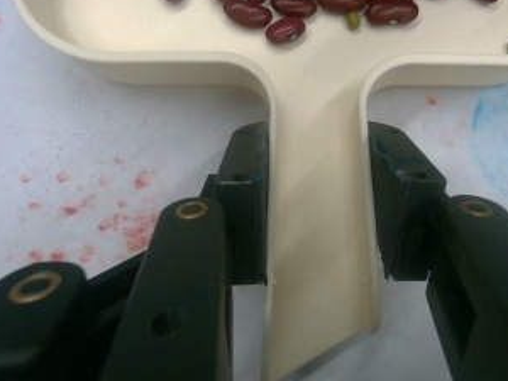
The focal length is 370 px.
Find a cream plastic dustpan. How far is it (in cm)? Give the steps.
Pixel: (149, 43)
Edge pixels: (313, 16), (313, 356)
Size in pixels = 356 − 16 = 340 px
True size ≈ 9.9 cm
Depth = focal length × true size / size in pixels = 370 × 9.9 / 340 = 10.8 cm
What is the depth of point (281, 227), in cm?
10.0
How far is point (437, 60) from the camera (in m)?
0.095
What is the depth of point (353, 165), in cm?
10.3
